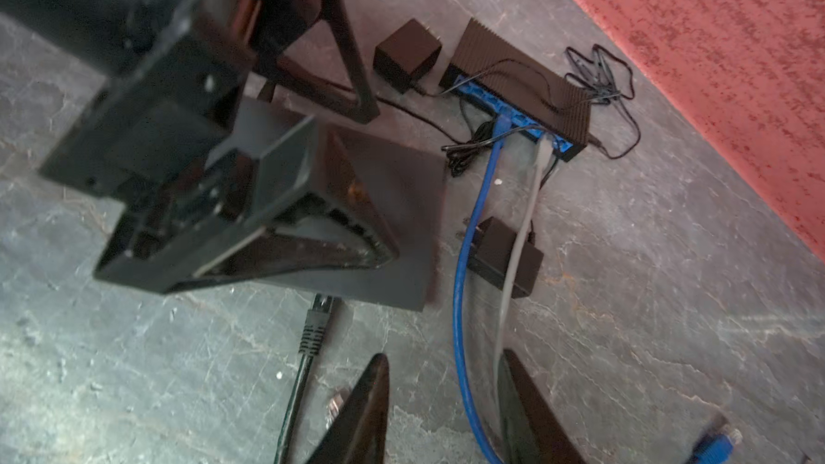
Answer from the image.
Must the end effector translate rightward to align with the black plug at (316,322)? True or false? false
How far forward, along the gripper's axis, is the black plug at (316,322) from the tips of the jaws (cm)? about 6.8 cm
